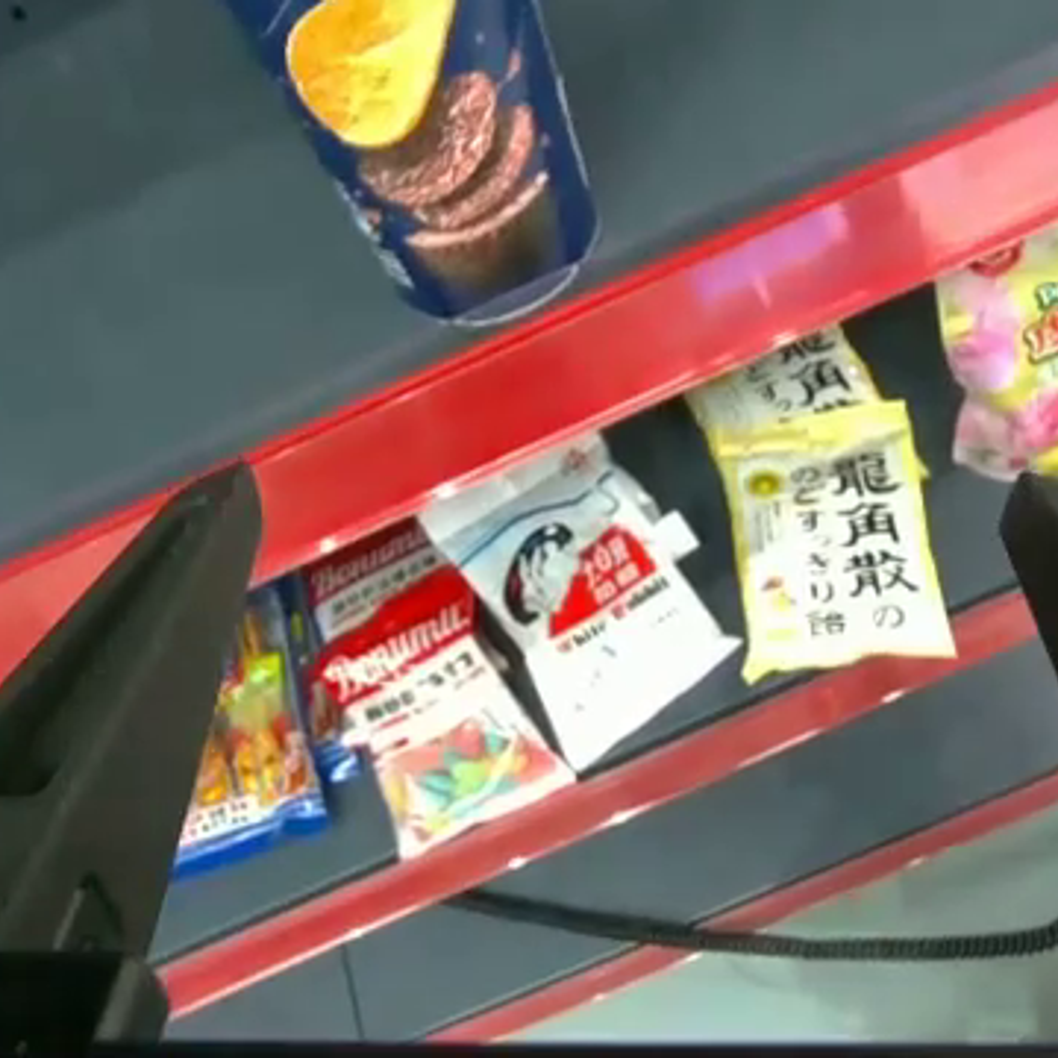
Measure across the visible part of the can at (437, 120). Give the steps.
Real span ≈ 6.0 cm
Endpoints: (334, 181), (550, 55)
Span in pixels = √((550 − 334)² + (181 − 55)²) = 250 px
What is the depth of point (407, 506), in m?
0.30
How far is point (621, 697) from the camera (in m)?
0.63
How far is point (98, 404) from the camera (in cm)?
31.1
